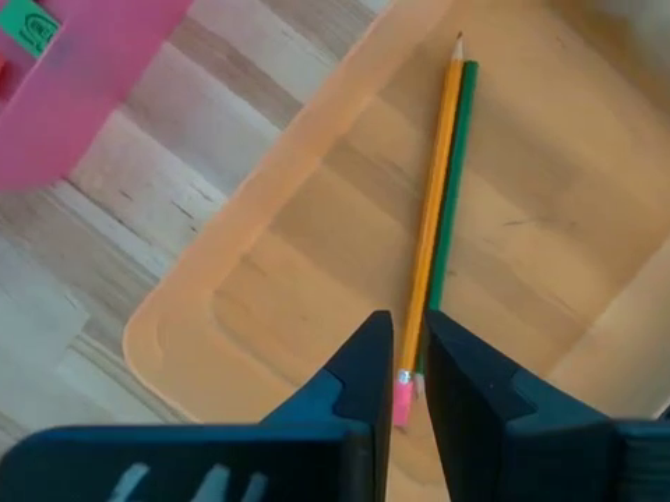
Scanning the image like a line of English text, which would you come to first, the green eraser located at (30, 25) or the green pencil located at (469, 67)?
Answer:
the green eraser
If columns are counted from the image's left edge, is the green eraser located at (30, 25)'s column number minus the green pencil located at (469, 67)'s negative or positive?
Answer:
negative
